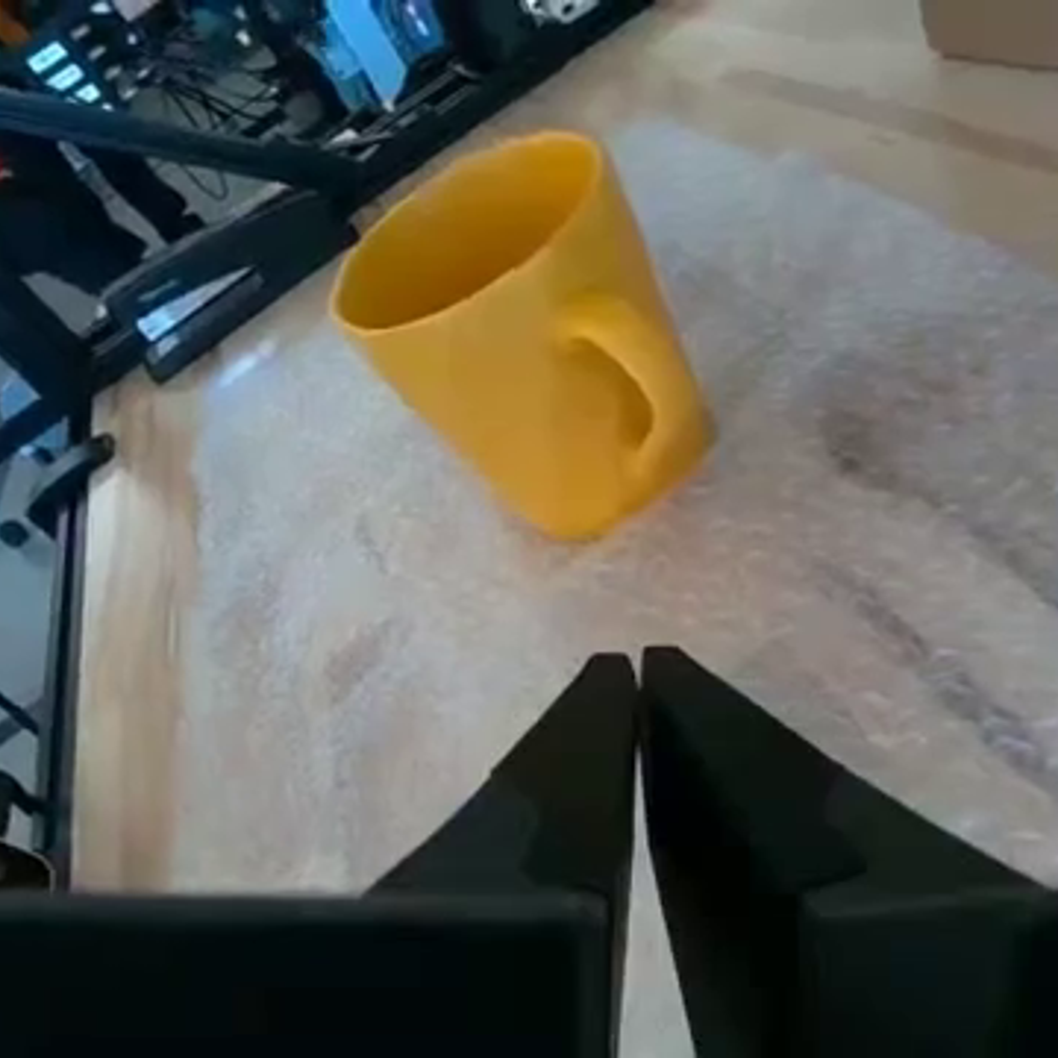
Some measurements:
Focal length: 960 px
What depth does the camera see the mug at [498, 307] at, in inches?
9.4
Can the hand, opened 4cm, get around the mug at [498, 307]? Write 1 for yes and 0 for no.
0
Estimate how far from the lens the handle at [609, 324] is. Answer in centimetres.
24.9
